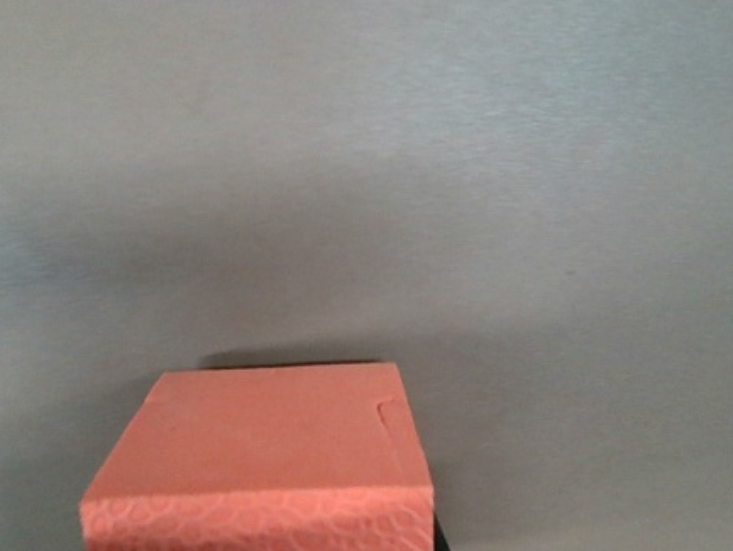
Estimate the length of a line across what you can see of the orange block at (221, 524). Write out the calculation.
Physical size: about 5.7 cm
Endpoints: (83, 524), (432, 524)
Size in pixels = 432 - 83 = 349 px
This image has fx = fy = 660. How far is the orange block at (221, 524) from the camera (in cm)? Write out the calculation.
Distance from the camera = focal length * physical size / size in pixels = 660 * 5.7 / 349 = 10.8 cm
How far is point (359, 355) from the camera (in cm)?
17.4
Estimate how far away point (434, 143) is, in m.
0.17
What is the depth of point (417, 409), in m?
0.18
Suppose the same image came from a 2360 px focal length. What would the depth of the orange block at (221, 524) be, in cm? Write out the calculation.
Distance from the camera = focal length * physical size / size in pixels = 2360 * 5.7 / 349 = 38.5 cm
